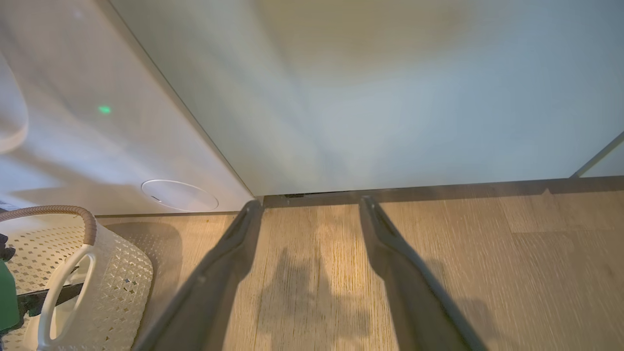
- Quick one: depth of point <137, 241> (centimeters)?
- Maybe 45.0 cm.
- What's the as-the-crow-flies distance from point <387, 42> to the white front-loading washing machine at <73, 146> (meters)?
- It's about 0.350 m.
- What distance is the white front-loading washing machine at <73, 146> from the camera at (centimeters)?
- Its depth is about 26.4 cm.
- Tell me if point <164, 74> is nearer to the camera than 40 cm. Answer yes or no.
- yes
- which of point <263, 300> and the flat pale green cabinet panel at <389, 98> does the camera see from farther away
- Looks like point <263, 300>.
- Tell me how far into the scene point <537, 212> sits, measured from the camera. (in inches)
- About 13.8 in.
